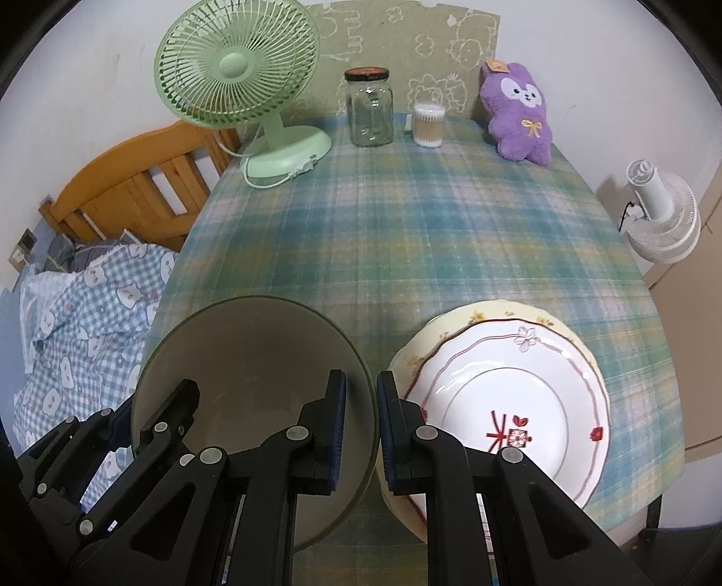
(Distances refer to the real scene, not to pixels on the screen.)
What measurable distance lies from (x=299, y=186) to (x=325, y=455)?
1.268ft

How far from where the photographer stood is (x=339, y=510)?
0.09 metres

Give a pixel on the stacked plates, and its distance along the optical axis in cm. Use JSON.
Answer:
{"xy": [510, 396], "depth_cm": 18.9}

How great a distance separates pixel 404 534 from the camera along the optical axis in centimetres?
16.4

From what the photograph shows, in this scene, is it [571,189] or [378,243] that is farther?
[571,189]

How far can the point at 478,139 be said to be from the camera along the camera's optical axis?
432mm

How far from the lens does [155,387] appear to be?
115 mm

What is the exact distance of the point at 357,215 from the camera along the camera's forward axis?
13.12 inches

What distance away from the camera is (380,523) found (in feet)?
0.56

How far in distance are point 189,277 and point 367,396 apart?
1.013ft

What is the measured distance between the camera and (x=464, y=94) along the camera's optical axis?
0.41 m

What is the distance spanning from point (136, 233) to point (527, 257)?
41.18 inches

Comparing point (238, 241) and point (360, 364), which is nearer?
point (360, 364)

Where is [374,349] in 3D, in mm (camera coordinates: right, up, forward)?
(14, -36, 246)

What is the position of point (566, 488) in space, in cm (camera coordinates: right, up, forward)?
(15.4, -13.4, 12.9)

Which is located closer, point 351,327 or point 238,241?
point 351,327

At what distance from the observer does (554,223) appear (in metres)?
0.31

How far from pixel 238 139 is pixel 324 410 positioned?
645 millimetres
